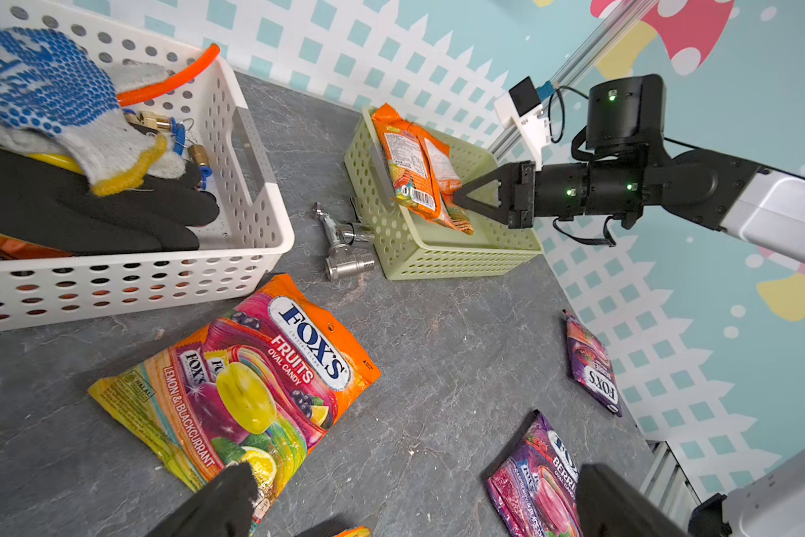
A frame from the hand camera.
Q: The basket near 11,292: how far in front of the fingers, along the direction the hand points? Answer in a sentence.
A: The along-axis distance from the fingertips to the basket near 11,292 works out to 0.102 meters.
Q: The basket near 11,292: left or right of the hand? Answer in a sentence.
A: The side of the gripper that the basket near 11,292 is on is the left.
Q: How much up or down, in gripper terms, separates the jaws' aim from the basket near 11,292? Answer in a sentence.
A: On the wrist cam picture, the basket near 11,292 is away from where the fingers aim, vertically, by 0.006 meters up.
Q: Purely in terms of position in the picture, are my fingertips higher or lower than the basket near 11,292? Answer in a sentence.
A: The fingertips are lower in the picture.
